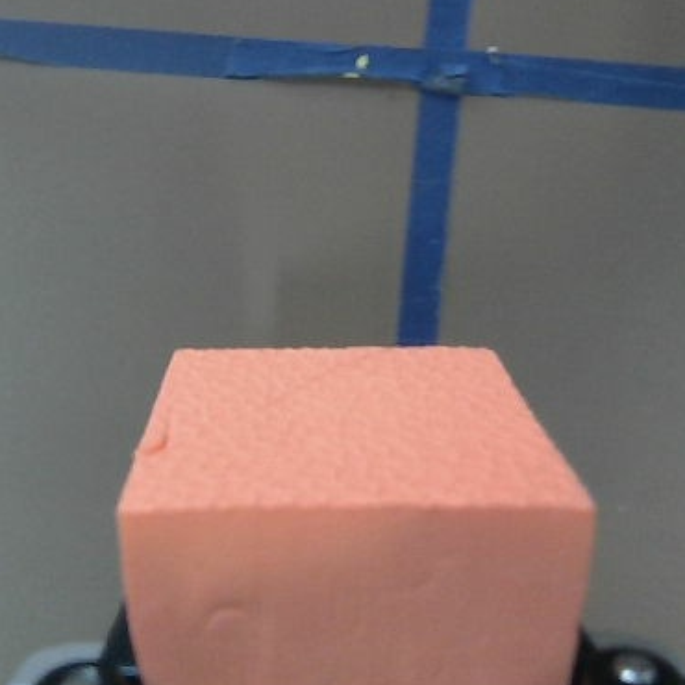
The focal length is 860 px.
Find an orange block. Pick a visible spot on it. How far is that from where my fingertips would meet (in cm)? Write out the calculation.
Where the fingertips would meet: pixel (330, 588), depth ≈ 16.0 cm
Orange block: pixel (354, 515), depth ≈ 10.9 cm
Ahead = object depth - fingertip depth = 10.9 - 16.0 = -5.1 cm
Right of the fingertips ≈ -0.1 cm
Down from the fingertips ≈ -2.8 cm
Total distance = √(ahead² + right² + down²) = √((-5.1)² + (-0.1)² + (-2.8)²) = 5.8 cm
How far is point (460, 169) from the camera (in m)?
0.203
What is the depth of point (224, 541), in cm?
11.0
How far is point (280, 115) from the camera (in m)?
0.202
